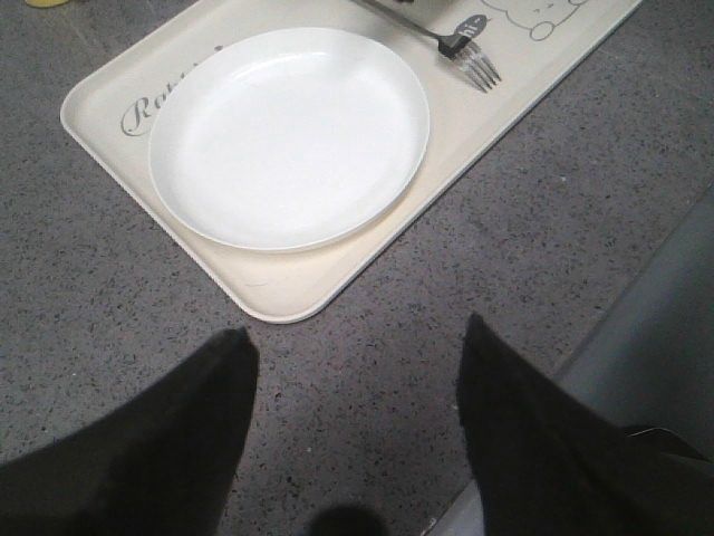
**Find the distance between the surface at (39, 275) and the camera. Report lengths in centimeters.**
34.6 cm.

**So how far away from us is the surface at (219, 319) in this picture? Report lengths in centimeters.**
Estimated at 31.7 cm.

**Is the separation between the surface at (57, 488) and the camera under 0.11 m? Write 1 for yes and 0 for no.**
1

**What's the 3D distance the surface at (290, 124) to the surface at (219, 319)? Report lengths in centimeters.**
14.4 cm

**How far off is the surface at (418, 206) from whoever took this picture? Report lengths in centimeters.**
Its depth is about 33.1 cm.

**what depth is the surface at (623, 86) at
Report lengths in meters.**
That's 0.364 m.

